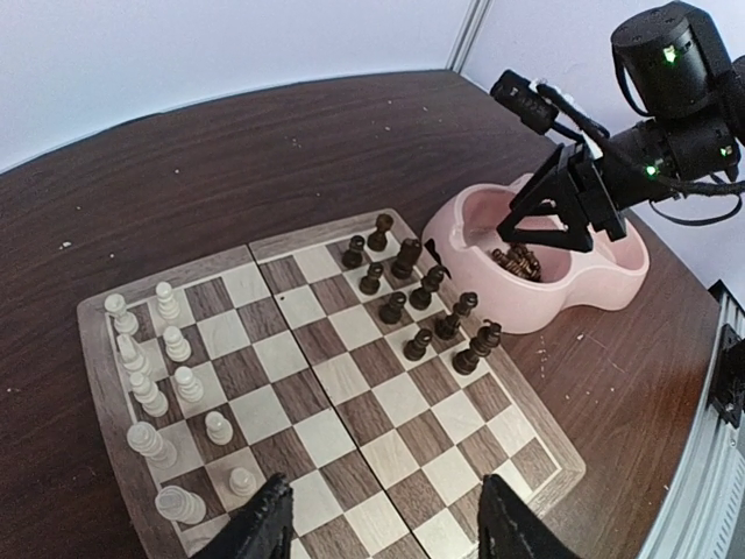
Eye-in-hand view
Query: Along the tool's pointing axis, how far past the tip is the pink double bowl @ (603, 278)?
Result: about 11.0 in
Query: Operator check: the pink double bowl left or right of TCP?
Result: right
Query: What is the depth gap between the gripper fingertips and the board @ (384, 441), along the approach direction only?
Result: about 4.4 in
